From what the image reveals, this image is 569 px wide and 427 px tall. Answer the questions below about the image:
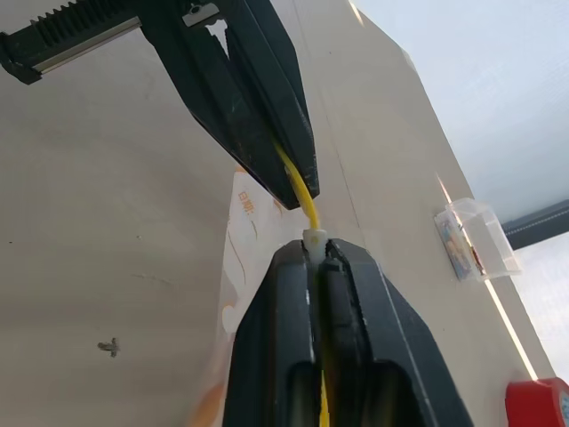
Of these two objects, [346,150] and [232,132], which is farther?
[346,150]

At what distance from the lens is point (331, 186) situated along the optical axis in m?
0.330

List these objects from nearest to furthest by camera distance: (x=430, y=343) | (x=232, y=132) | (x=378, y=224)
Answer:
(x=430, y=343), (x=232, y=132), (x=378, y=224)

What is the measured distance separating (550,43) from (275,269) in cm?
103.0

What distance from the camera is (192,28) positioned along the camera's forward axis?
102 millimetres

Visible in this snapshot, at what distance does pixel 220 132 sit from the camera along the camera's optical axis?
0.105 metres

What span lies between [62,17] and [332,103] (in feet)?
1.109

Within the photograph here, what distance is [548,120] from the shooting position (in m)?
0.797

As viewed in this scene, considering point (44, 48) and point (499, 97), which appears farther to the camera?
point (499, 97)

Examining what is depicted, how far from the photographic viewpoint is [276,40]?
0.104 m

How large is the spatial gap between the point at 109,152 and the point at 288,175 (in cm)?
12.4

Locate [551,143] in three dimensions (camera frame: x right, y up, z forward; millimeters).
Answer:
(622, 164, 790)

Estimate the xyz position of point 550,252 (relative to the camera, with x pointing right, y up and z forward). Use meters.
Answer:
(0.583, -0.080, 0.745)

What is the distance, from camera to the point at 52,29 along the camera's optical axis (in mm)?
111

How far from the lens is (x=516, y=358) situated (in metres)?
0.447

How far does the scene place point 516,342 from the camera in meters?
0.470

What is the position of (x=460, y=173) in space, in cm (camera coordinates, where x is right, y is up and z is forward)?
(36.4, 8.3, 70.0)

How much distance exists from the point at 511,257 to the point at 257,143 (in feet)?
1.580

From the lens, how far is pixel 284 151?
104 millimetres

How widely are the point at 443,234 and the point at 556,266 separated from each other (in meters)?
0.462

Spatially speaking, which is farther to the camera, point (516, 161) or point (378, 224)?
point (516, 161)

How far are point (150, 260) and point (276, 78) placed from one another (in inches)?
4.54

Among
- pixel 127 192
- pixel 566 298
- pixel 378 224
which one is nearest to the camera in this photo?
pixel 127 192
